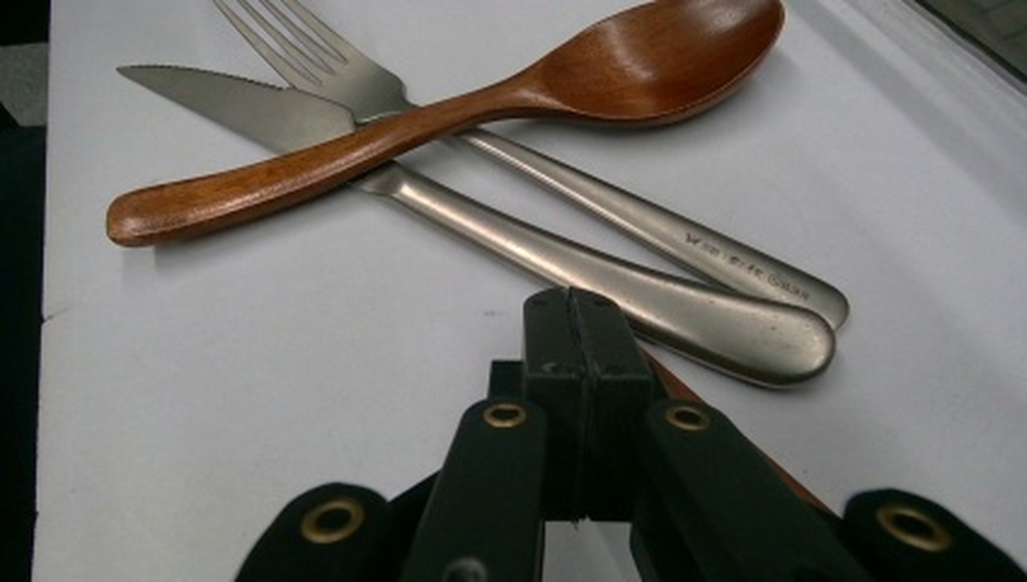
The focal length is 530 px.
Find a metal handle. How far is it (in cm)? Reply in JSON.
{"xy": [723, 260], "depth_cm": 12.1}
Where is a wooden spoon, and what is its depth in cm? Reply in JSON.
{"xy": [655, 64], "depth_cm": 13.5}
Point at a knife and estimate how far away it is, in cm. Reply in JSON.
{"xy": [761, 340], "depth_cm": 10.9}
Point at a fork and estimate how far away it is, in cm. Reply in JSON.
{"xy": [330, 69], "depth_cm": 16.5}
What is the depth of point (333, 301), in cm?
13.0
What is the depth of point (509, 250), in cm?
12.7
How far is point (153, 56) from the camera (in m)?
0.183
